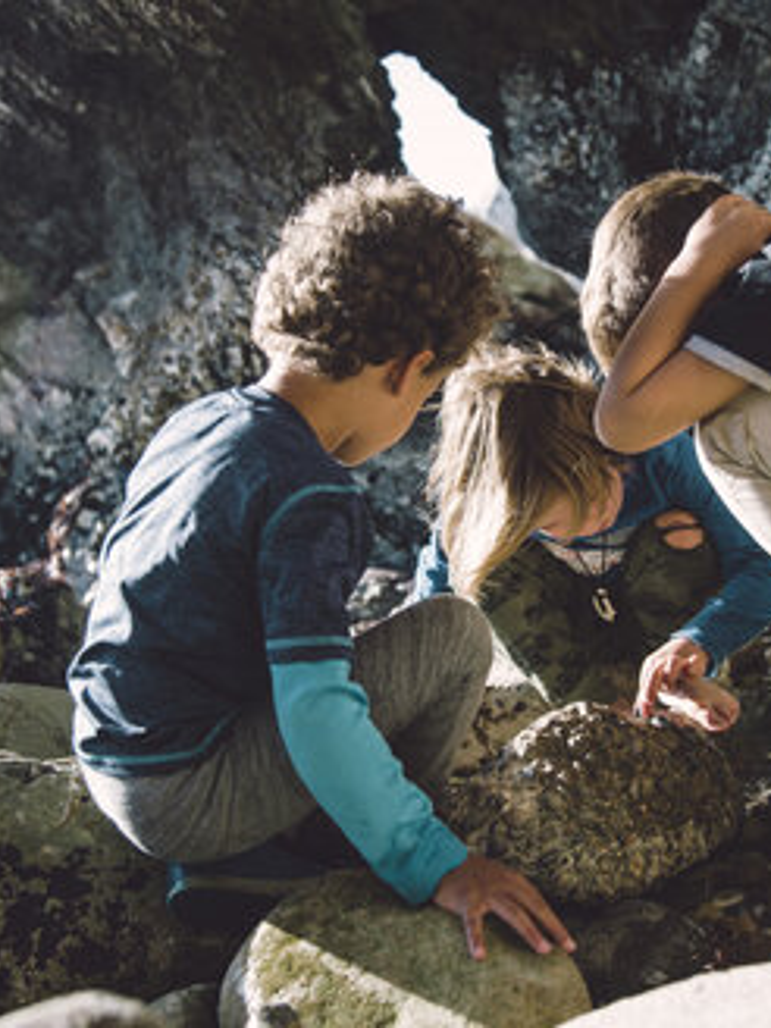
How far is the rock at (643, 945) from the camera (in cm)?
209.2
